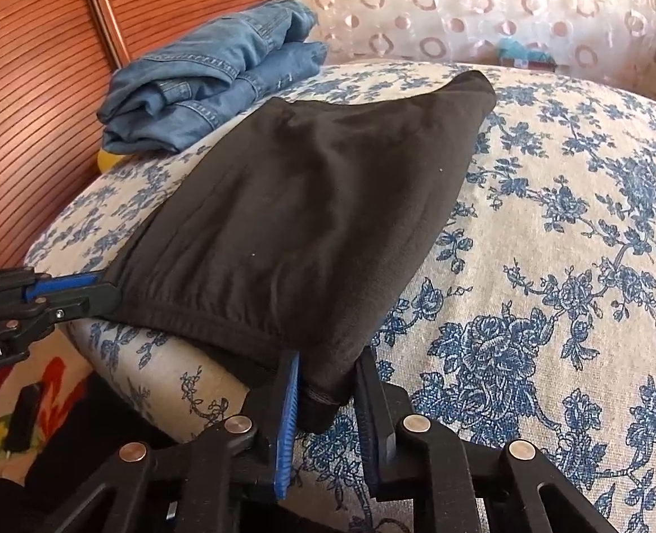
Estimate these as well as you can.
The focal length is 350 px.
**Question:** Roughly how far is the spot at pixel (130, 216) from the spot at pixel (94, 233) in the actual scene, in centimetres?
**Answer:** Looks like 4.3 centimetres.

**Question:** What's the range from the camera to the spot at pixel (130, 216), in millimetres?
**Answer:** It's about 263 millimetres away.

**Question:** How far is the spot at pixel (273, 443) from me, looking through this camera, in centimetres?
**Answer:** Maybe 7.0 centimetres.

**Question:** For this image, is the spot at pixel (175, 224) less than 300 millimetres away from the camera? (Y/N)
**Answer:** Y

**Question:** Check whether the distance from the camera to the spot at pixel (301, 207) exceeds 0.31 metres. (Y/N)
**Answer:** N

